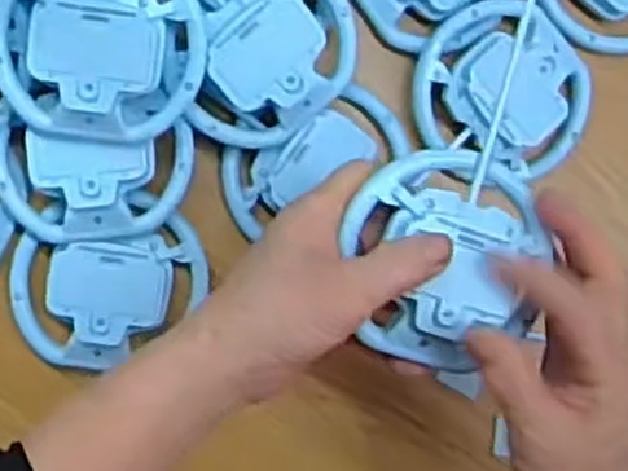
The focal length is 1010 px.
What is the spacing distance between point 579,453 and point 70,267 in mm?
278

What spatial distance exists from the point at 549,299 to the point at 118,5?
0.246m

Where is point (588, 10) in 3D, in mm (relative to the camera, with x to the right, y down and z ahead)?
(164, -134, 592)

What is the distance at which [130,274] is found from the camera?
1.787 ft

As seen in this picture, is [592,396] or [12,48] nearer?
[592,396]

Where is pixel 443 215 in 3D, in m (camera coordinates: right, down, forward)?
(0.058, -0.009, 0.452)

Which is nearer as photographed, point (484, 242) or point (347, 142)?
point (484, 242)

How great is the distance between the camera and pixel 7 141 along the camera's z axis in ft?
1.764

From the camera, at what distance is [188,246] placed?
56.5cm

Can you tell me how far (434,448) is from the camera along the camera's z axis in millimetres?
599

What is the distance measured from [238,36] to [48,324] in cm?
18.9

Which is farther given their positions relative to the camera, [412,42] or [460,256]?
[412,42]

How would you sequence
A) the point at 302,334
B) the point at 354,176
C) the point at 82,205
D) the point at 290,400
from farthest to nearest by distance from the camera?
the point at 290,400
the point at 82,205
the point at 354,176
the point at 302,334

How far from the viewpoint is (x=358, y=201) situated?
0.461 m

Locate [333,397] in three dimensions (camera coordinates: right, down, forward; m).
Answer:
(0.011, 0.095, 0.594)

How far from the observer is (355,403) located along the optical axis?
594 millimetres

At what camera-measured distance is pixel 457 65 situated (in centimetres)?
56.8

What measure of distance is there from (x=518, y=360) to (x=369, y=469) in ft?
0.638

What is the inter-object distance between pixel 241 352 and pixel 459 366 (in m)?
0.107

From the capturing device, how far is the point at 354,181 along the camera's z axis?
18.22 inches

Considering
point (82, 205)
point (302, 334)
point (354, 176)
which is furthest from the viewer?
point (82, 205)

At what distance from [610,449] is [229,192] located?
0.247 metres

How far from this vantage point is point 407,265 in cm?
43.7
